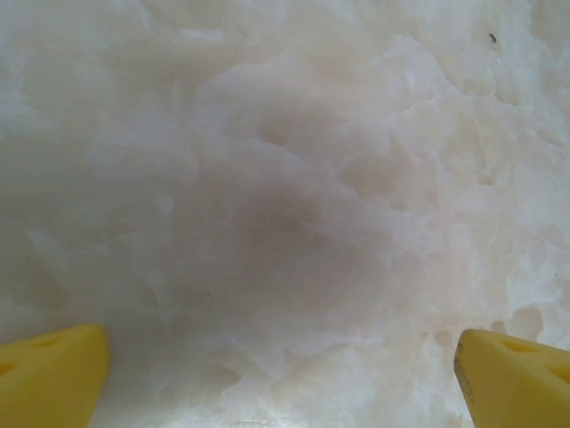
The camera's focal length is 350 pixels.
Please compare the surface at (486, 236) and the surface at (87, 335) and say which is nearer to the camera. The surface at (87, 335)
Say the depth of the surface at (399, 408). 13.7cm
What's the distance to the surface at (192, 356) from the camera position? 10.6cm
